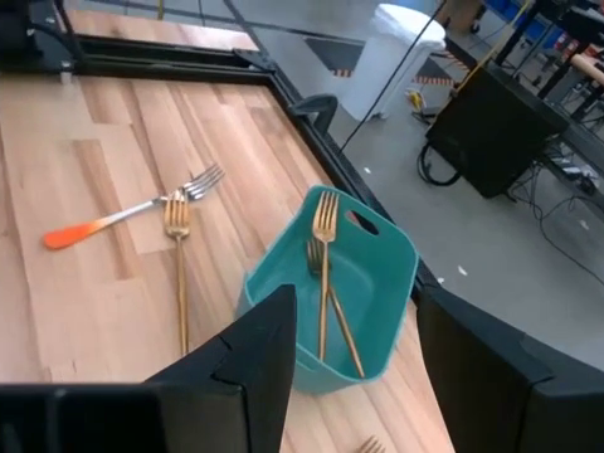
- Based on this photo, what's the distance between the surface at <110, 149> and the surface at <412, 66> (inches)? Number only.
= 85.4
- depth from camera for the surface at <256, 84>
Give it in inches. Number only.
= 28.3
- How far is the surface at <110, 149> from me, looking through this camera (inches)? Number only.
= 19.7
